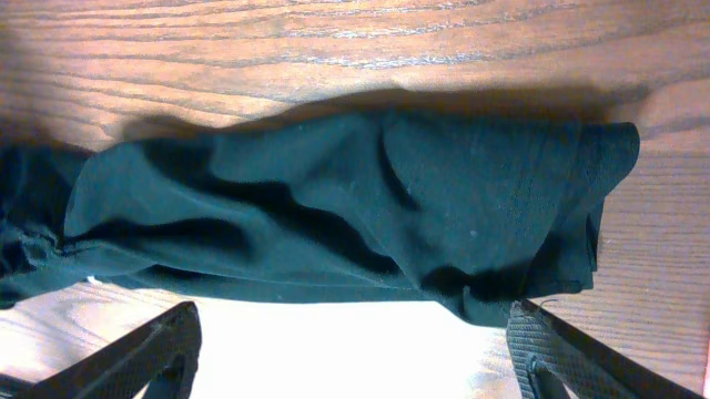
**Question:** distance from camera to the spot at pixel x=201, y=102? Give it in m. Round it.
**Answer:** ~0.25 m

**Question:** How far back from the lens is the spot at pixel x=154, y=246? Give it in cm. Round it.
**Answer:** ~27 cm

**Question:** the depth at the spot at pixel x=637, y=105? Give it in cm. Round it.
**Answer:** ~18 cm

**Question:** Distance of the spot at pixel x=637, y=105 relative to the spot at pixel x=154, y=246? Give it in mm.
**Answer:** ~317 mm

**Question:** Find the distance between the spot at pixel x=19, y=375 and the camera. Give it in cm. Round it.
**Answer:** ~54 cm

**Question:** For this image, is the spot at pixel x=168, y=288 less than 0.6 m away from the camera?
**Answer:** Yes

